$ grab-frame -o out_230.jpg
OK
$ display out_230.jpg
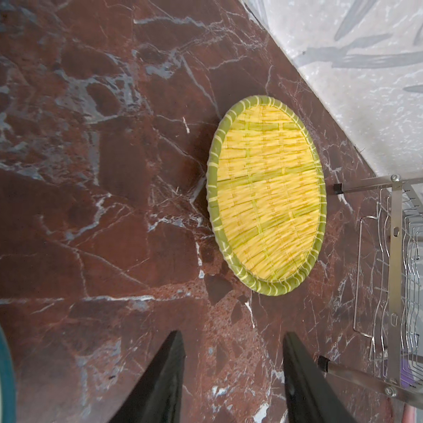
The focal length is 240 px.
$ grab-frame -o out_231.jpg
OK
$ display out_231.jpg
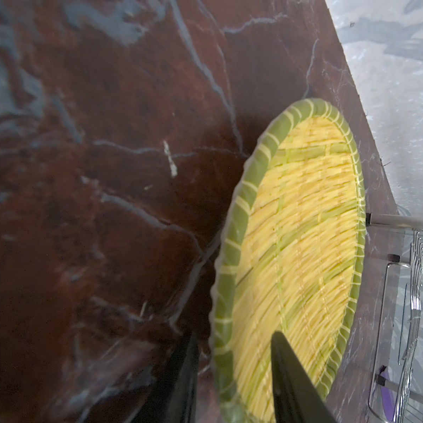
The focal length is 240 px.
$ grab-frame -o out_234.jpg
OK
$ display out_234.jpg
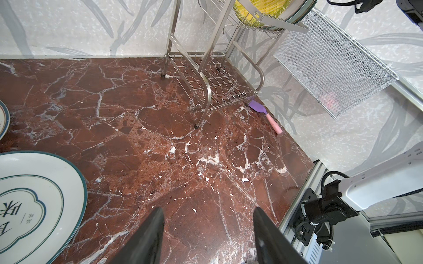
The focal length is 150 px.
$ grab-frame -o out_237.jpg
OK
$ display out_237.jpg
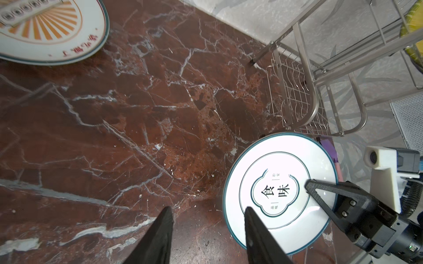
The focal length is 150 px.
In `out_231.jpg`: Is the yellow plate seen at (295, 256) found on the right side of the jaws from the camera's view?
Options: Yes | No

Yes

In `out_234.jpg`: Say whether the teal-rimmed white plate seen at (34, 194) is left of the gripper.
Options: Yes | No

Yes

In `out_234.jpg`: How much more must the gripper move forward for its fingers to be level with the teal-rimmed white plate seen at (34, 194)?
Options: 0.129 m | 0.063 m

0.129 m

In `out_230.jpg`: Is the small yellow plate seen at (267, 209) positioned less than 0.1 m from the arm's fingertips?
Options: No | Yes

No

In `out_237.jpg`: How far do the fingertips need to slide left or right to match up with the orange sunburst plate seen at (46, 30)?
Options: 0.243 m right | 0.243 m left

0.243 m left

